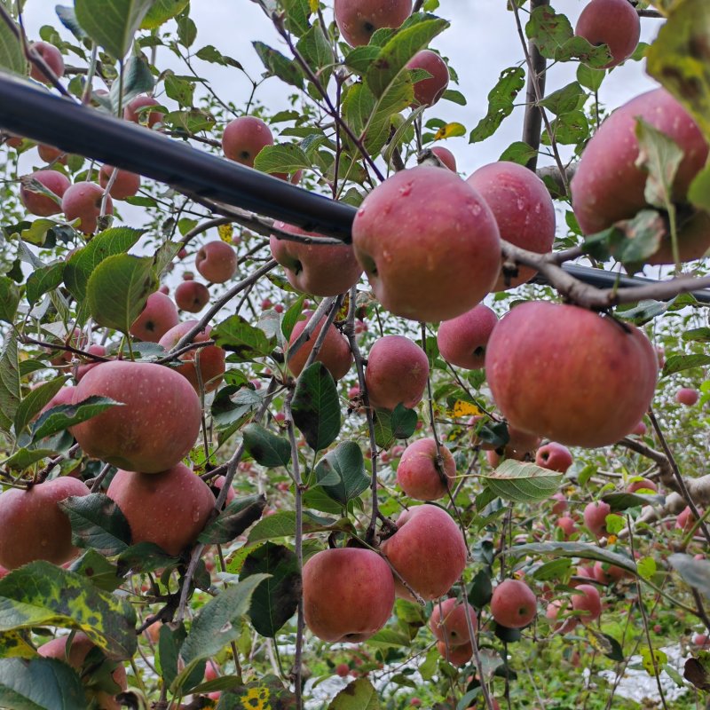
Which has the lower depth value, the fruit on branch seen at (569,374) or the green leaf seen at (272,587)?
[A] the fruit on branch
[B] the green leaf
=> [A] the fruit on branch
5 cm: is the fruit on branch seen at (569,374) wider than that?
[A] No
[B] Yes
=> [B] Yes
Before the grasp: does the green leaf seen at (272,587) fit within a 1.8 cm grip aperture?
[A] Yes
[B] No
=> [B] No
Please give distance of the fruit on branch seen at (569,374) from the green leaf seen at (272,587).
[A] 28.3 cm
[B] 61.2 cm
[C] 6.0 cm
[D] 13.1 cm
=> [A] 28.3 cm
